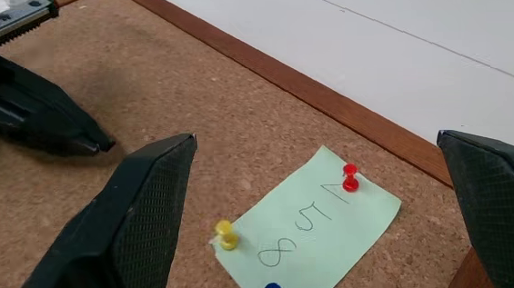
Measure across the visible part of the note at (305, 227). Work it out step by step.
Real size ≈ 4.9 cm
Opposite edges: (273, 190), (345, 275)
Apparent size = √((345 - 273)² + (275 - 190)²) = 111 px
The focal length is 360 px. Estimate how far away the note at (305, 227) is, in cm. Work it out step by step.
Depth = focal length · real size / apparent size = 360 · 4.9 / 111 = 15.9 cm
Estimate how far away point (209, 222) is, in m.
0.163
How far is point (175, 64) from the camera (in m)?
0.246
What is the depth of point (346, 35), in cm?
27.9
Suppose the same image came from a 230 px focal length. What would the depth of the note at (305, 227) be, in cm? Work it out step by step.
Depth = focal length · real size / apparent size = 230 · 4.9 / 111 = 10.2 cm
